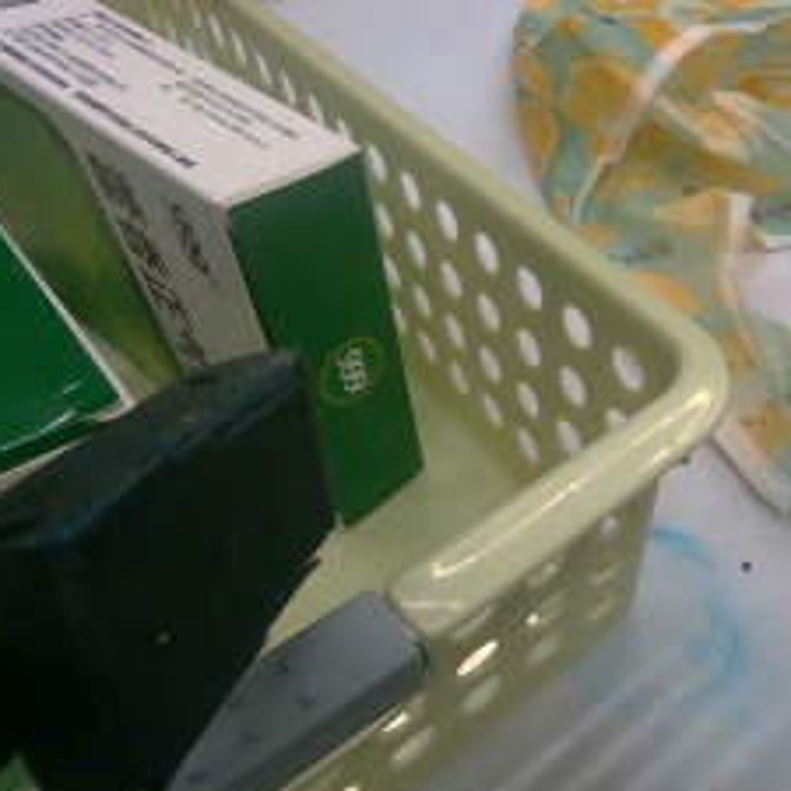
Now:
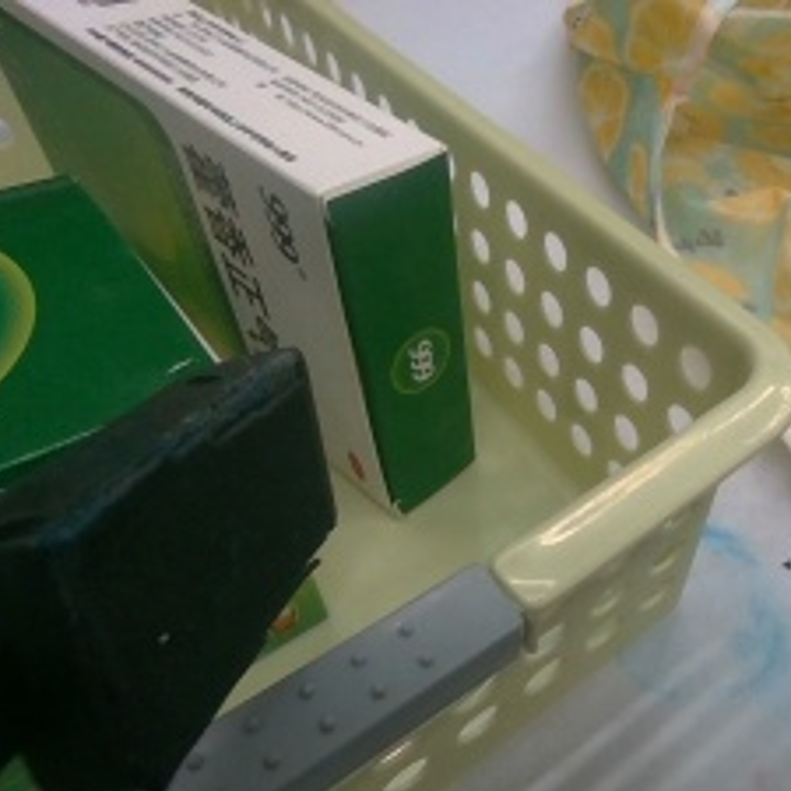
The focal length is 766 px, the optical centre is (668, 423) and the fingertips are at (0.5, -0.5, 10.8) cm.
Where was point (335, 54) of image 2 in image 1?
[265, 56]
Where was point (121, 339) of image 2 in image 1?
[7, 360]
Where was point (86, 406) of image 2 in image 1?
out of view
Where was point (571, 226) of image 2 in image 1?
[499, 226]
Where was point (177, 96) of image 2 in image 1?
[73, 102]
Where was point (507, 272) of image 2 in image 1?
[444, 275]
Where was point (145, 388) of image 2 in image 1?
[33, 412]
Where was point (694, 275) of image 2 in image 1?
[622, 273]
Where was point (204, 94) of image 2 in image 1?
[102, 99]
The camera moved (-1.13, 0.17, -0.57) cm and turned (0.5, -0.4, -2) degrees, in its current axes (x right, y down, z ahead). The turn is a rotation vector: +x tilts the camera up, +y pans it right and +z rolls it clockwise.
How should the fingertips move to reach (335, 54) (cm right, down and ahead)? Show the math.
Same point in image 1: (265, 56)
Lens distortion: small
Corrected for the turn = (265, 56) rotated by (-0.5, 0.4, 2) degrees = (286, 52)
Disparity in x = 286 − 335 = -49 px
Pixels from centre = 286 − 668 = -382 px
Depth = (focal length × move right − pixels from centre × move ahead) / disparity = (766 × (-1.13) − (-382) × (-0.57)) / (-49) = (-865.58 − 217.74) / (-49) = -1083.32 / (-49) = 22.1 cm
Right of the camera ≈ -9.7 cm
Down from the camera ≈ -10.7 cm
From the fingertips = (right, down, depth) − fingertips = (-9.7, -10.7, 22.1) − (0.5, -0.5, 10.8) = (-10.2, -10.2, 11.3) cm
If I closed now, would that point be between the fingertips? no
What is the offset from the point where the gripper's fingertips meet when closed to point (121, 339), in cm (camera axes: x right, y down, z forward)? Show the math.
Same point in image 1: (7, 360)
Lens distortion: small
Corrected for the turn = (7, 360) rotated by (-0.5, 0.4, 2) degrees = (19, 344)
Disparity in x = 19 − 121 = -102 px
Pixels from centre = 19 − 668 = -649 px
Depth = (focal length × move right − pixels from centre × move ahead) / disparity = (766 × (-1.13) − (-649) × (-0.57)) / (-102) = (-865.58 − 369.93) / (-102) = -1235.51 / (-102) = 12.1 cm
Right of the camera = (x − centre x) × depth / focal length = (121 − 668) × 12.1 / 766 = -8.6 cm
Down from the camera = (y − centre y) × depth / focal length = (339 − 423) × 12.1 / 766 = -1.3 cm
From the fingertips = (right, down, depth) − fingertips = (-8.6, -1.3, 12.1) − (0.5, -0.5, 10.8) = (-9.1, -0.8, 1.3) cm
If I closed now, would that point be between the fingertips? no
